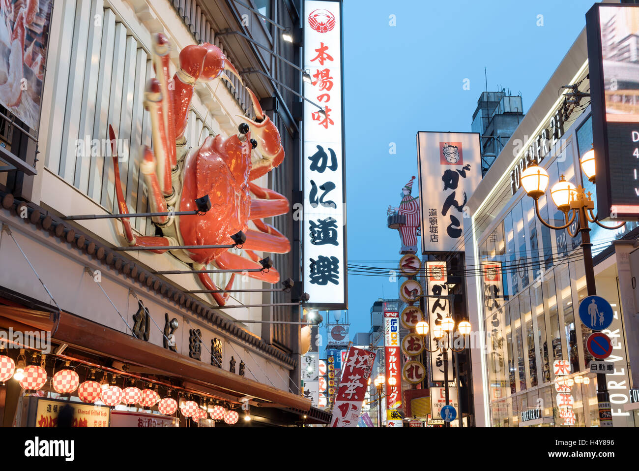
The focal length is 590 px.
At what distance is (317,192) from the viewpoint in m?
22.1

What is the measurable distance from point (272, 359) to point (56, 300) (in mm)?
12412

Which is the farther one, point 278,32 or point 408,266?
point 408,266

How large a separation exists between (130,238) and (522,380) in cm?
1997

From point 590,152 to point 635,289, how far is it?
4881mm

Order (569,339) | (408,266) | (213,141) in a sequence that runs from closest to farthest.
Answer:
1. (213,141)
2. (569,339)
3. (408,266)

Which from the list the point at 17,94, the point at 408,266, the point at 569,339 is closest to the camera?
the point at 17,94

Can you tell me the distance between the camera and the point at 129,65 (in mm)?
11344

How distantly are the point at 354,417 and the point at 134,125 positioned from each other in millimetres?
9609

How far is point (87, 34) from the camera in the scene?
32.0 ft

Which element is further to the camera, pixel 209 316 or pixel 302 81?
pixel 302 81

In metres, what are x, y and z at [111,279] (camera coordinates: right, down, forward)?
(-3.29, 0.69, 9.36)

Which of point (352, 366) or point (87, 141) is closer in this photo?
point (87, 141)

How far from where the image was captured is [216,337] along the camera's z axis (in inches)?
563

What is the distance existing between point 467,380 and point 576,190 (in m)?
29.6

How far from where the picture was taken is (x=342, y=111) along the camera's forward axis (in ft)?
73.7

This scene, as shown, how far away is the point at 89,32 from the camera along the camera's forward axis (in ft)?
32.3

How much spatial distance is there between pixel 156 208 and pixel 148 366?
3.83 metres

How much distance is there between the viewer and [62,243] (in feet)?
25.9

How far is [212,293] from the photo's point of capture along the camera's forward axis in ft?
45.4

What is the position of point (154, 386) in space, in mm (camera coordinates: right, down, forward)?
(-3325, 3023, 11891)

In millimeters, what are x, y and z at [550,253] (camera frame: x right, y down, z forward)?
(8497, 668, 21734)

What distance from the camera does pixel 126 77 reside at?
36.8 feet
